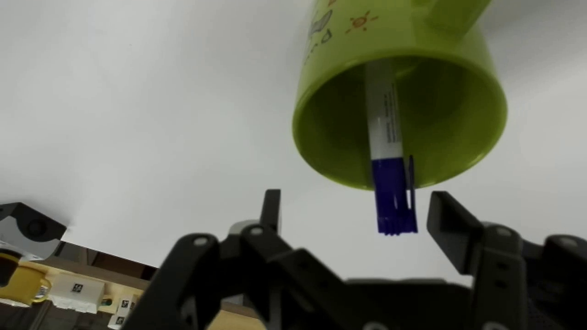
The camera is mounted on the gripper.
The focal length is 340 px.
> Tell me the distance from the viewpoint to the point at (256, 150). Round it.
12 in
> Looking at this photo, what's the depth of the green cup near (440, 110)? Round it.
7 in
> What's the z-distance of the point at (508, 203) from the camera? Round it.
14 in
